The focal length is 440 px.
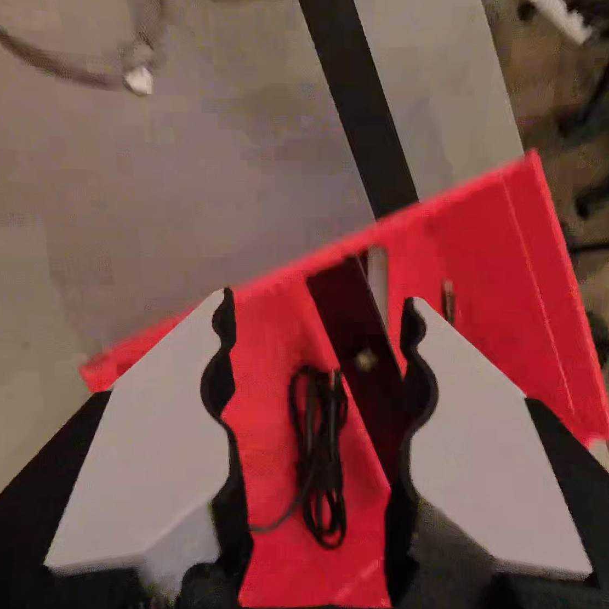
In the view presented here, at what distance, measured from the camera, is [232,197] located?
0.309 m

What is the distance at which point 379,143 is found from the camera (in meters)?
0.361

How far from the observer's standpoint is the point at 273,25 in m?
0.327

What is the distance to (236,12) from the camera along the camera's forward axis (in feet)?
1.040

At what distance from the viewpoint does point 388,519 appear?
12.14 inches

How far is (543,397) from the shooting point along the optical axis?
34.5 cm

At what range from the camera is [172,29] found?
29.8 centimetres

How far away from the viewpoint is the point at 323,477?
0.297 metres

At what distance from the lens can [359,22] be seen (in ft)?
1.173
